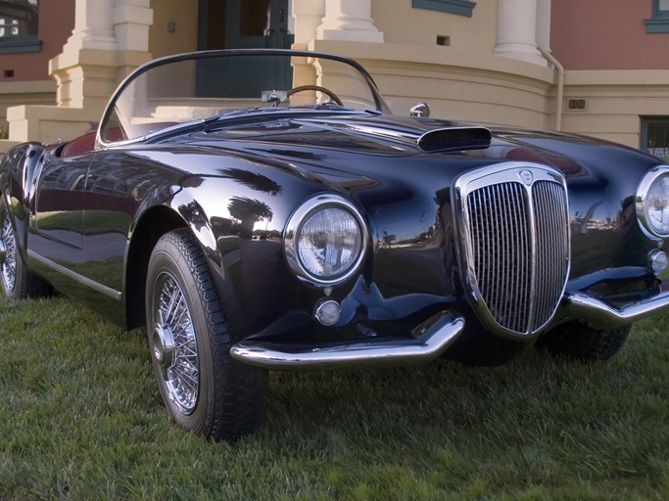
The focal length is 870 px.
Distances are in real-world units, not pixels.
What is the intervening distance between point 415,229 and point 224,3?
33.6 feet

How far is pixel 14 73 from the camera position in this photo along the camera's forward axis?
45.0 feet

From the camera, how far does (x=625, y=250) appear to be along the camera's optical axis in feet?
9.95

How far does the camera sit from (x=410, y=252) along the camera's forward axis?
2545mm

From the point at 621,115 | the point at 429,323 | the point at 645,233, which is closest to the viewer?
the point at 429,323

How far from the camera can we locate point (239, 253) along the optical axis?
2.48 metres

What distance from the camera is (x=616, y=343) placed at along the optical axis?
3514mm

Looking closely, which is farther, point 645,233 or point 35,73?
point 35,73

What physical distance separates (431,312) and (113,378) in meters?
1.47

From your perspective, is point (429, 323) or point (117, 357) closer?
point (429, 323)

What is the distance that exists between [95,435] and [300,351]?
31.9 inches

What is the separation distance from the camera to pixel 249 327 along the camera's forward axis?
2.47m

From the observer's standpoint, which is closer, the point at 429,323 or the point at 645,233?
the point at 429,323

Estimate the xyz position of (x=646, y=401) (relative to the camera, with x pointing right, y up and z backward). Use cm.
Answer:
(106, -52, -295)

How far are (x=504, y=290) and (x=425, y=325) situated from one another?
0.97 feet

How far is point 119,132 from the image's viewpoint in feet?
12.8

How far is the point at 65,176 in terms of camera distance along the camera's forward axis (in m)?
3.92

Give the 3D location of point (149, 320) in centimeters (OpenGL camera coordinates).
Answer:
(-64, -24, -301)

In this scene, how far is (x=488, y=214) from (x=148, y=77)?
2.07 m

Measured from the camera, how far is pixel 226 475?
96.6 inches

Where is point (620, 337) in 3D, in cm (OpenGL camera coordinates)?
(116, -35, -350)

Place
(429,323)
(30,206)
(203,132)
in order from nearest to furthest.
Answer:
(429,323) < (203,132) < (30,206)

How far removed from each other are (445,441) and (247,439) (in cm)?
61
